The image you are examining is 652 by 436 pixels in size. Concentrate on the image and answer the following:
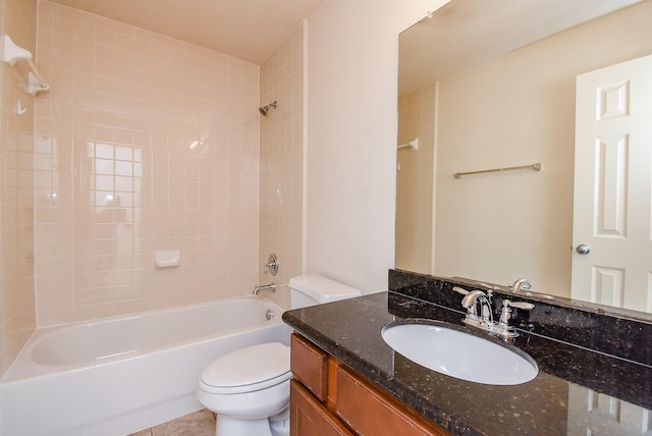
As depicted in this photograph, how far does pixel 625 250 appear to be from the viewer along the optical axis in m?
0.72

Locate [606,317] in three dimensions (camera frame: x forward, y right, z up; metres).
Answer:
(0.71, 0.68, -0.24)

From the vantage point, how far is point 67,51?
6.30 feet

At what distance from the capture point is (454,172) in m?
1.13

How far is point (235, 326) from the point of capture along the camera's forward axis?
2.48 m

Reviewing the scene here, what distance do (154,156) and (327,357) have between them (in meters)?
2.10

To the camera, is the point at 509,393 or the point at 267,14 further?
the point at 267,14

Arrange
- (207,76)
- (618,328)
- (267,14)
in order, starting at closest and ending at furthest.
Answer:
(618,328) < (267,14) < (207,76)

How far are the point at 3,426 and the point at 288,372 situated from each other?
125cm

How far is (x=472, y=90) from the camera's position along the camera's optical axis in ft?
3.52

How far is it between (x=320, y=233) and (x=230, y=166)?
1.20 meters

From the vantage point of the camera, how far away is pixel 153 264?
87.8 inches

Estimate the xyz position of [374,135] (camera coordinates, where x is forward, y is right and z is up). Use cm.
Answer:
(141, 24, 40)

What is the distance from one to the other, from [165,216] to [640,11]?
2.59m

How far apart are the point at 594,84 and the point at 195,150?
94.7 inches

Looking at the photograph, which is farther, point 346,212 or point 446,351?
point 346,212

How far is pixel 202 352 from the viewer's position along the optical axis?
5.55 feet

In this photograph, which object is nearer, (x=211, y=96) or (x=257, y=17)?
(x=257, y=17)

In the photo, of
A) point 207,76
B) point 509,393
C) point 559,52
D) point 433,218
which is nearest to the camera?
point 509,393

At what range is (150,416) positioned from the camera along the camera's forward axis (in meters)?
1.60

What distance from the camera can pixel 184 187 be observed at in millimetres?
2346

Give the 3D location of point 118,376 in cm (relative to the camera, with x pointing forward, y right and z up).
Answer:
(148, -106, -81)

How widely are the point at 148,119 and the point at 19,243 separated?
43.8 inches
